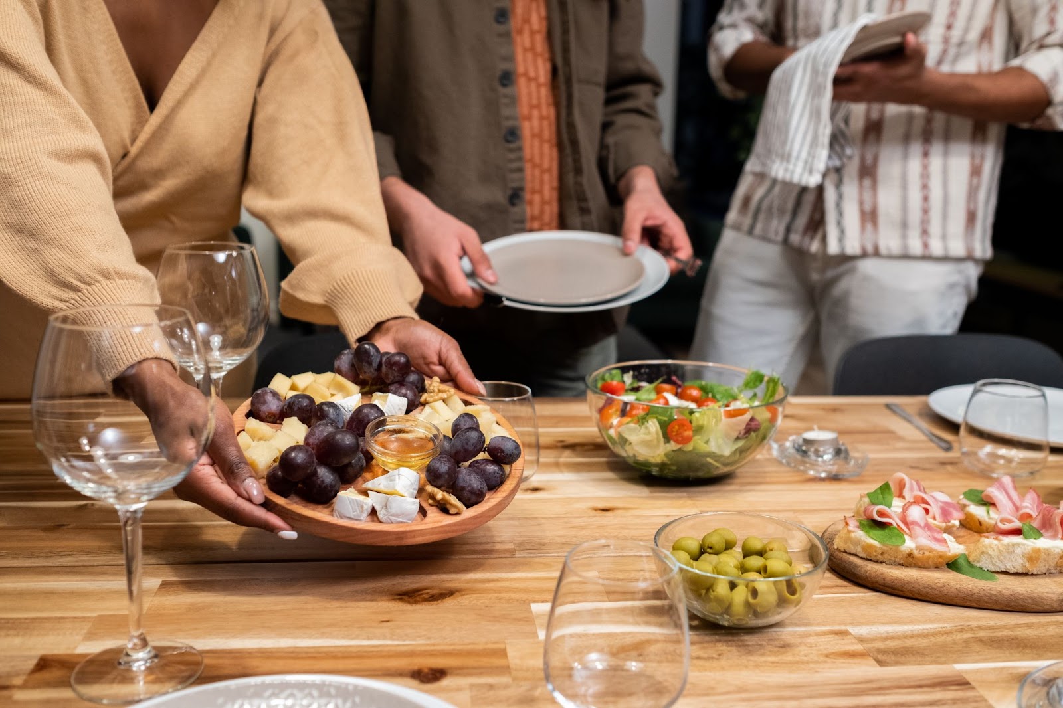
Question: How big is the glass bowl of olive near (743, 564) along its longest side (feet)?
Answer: 0.5

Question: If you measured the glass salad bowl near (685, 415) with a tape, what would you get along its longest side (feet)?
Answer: 0.6

